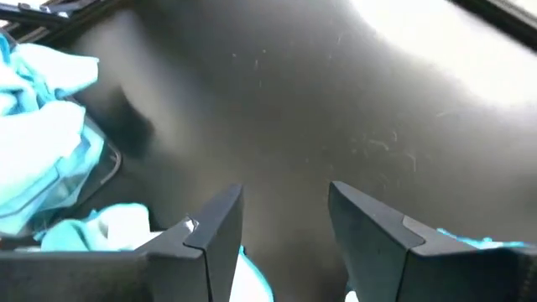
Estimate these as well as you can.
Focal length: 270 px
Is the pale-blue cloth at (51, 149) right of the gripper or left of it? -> left
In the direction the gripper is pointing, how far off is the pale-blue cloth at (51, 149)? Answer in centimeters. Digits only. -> 13.2
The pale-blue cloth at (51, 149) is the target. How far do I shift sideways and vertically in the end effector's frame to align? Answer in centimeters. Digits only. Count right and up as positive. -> -20.4, -2.9
